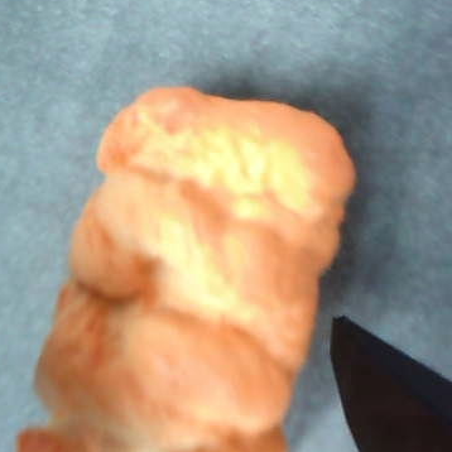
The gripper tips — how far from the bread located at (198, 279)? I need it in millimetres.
20 millimetres away.
